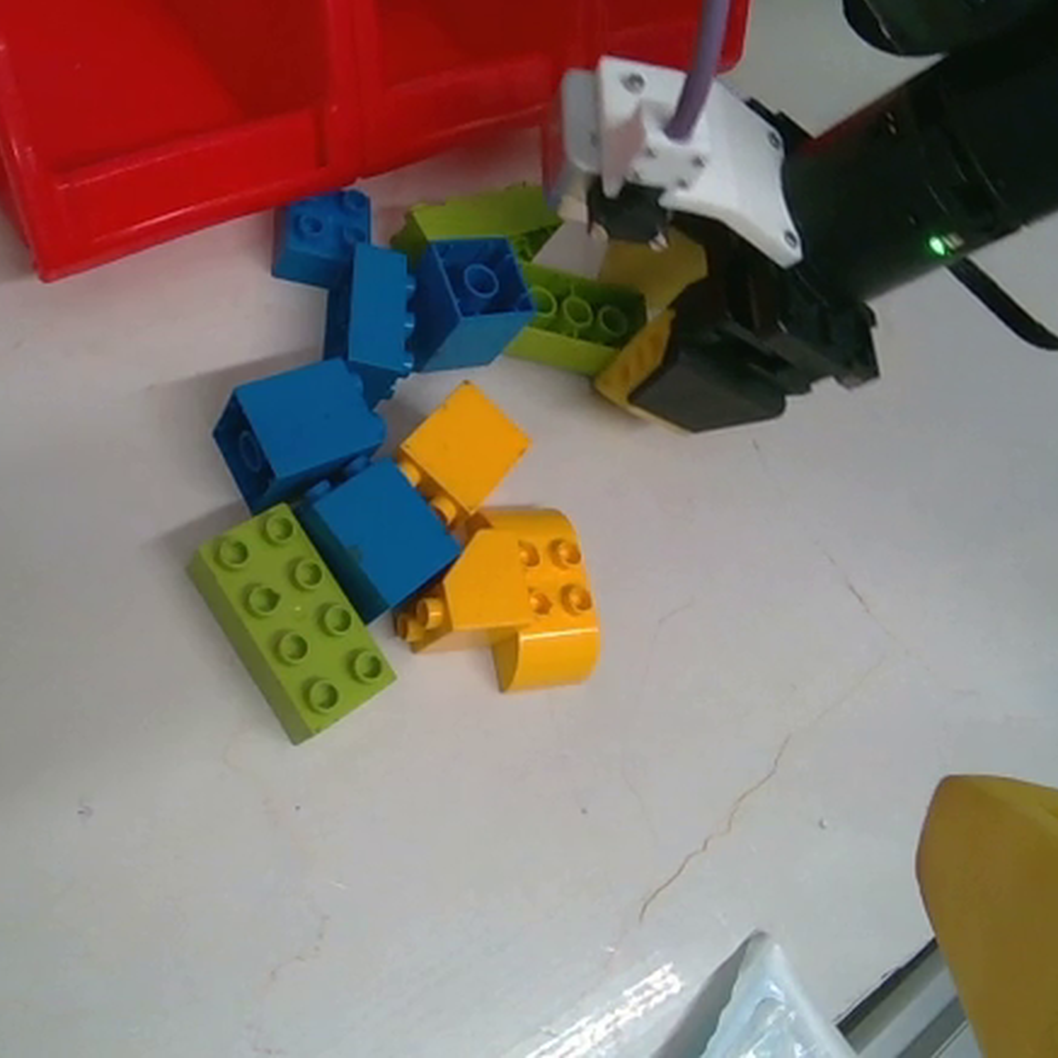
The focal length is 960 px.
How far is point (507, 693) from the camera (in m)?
0.313
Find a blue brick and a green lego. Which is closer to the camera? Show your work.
Blue brick: pixel (294, 427), depth ≈ 28.6 cm
Green lego: pixel (584, 320), depth ≈ 36.3 cm
Depths: 28.6 < 36.3
Closer to the camera: blue brick
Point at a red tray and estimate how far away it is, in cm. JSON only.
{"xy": [153, 66], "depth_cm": 35.3}
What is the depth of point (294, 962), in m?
0.258
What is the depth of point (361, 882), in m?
0.273
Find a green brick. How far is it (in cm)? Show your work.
Pixel: (277, 604)
Opposite edges: (233, 530), (346, 713)
Span in pixels = √((346 − 233)² + (713 − 530)²) = 215 px
Real span ≈ 6.1 cm
Depth = focal length × real span ÷ span in pixels = 960 × 6.1 ÷ 215 = 27.2 cm
